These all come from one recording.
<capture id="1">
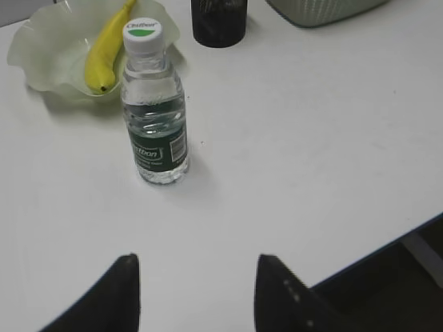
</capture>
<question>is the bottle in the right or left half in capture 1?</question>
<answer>Left</answer>
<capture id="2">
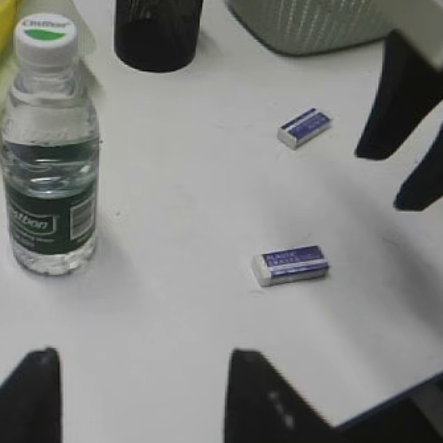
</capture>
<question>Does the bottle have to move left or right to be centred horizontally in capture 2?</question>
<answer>Right</answer>
